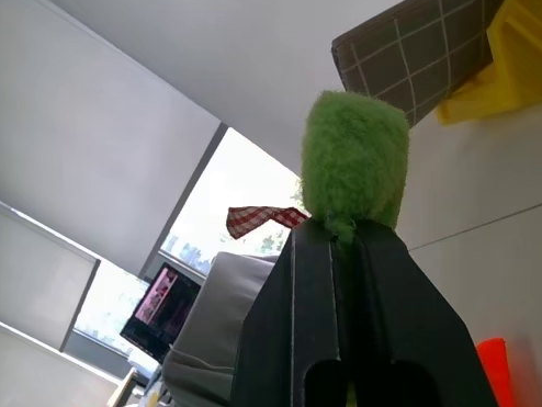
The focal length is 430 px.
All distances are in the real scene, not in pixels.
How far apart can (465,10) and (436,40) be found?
33 mm

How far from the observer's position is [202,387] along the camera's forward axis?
97.9 cm

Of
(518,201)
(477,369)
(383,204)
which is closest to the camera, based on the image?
(477,369)

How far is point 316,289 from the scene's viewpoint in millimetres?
68

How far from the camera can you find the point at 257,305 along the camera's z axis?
0.232ft

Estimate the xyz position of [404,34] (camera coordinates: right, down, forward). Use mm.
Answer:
(107, -136, 343)

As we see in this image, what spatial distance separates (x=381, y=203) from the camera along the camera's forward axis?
0.294 feet

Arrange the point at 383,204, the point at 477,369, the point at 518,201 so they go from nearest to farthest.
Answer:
1. the point at 477,369
2. the point at 383,204
3. the point at 518,201

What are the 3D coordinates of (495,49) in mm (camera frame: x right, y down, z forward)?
(176, -121, 329)

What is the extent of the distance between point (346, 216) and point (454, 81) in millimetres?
360

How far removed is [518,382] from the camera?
0.726 ft

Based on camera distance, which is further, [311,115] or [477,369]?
[311,115]

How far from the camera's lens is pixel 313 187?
93mm

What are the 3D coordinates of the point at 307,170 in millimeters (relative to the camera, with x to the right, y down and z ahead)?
(8, -7, 95)

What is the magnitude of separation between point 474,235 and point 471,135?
0.135m

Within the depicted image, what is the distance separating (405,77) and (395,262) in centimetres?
32.8

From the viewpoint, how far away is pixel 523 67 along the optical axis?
32.9cm

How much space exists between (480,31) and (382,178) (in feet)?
1.165

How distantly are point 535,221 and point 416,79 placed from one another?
160 mm

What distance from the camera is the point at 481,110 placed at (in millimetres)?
371

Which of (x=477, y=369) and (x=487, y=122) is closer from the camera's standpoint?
(x=477, y=369)

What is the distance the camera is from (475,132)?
41.5 centimetres
